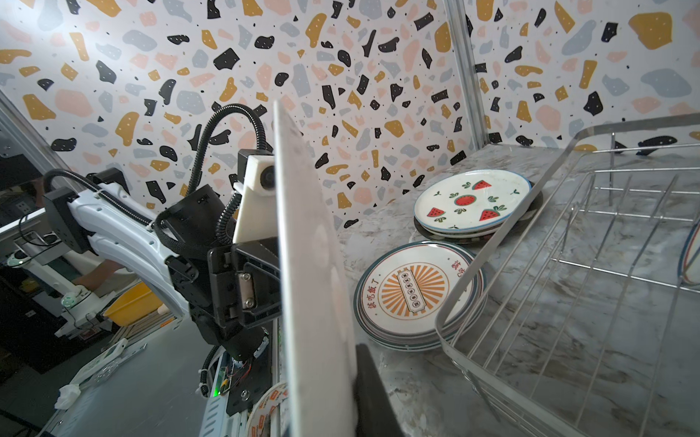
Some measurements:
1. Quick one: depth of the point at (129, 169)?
About 58.3cm.
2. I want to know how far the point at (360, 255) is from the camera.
About 56.4cm.
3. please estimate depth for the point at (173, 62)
About 55.5cm.
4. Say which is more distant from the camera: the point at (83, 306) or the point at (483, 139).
The point at (83, 306).
